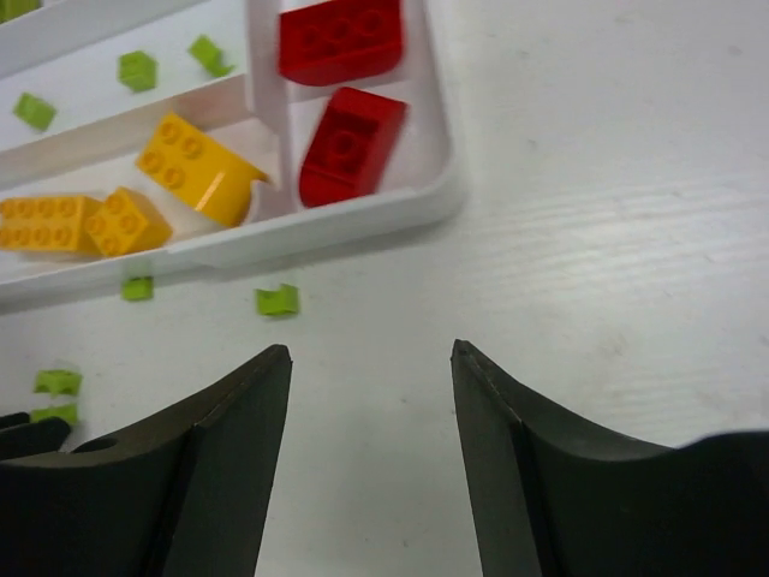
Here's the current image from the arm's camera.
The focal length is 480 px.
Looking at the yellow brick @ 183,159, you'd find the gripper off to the right in this shot.
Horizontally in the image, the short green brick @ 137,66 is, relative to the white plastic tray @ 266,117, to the left.
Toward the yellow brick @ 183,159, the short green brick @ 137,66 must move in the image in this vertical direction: down.
